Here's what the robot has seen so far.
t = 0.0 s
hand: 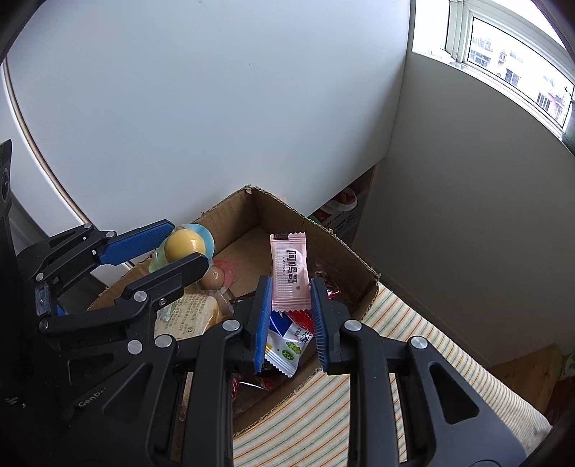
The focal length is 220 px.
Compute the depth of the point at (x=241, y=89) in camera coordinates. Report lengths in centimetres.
18.8

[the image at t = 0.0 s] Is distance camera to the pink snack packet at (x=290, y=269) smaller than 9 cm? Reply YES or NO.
NO

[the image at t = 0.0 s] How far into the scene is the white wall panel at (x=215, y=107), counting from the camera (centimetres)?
18.3

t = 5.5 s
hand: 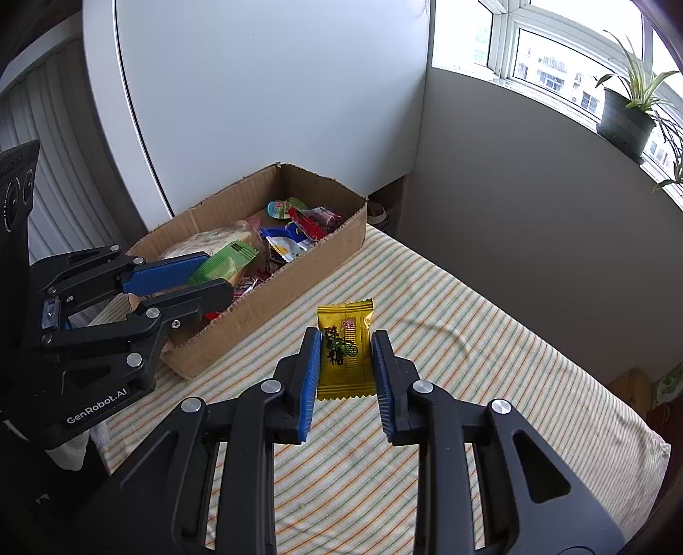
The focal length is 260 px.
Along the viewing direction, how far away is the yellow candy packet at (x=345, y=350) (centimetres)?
11.4

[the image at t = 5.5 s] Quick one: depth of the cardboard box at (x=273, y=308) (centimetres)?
24.1

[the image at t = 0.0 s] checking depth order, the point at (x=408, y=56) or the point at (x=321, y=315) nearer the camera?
point at (x=321, y=315)

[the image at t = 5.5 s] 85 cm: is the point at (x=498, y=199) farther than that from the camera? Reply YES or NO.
NO

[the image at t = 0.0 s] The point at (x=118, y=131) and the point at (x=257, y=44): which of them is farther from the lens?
point at (x=257, y=44)

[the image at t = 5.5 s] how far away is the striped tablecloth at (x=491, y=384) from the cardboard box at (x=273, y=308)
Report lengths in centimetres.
22.0

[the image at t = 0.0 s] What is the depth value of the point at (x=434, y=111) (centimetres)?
37.1

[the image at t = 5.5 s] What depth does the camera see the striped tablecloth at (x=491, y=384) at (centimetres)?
20.0

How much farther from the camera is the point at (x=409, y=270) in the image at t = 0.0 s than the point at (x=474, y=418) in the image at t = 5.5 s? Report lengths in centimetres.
66.0

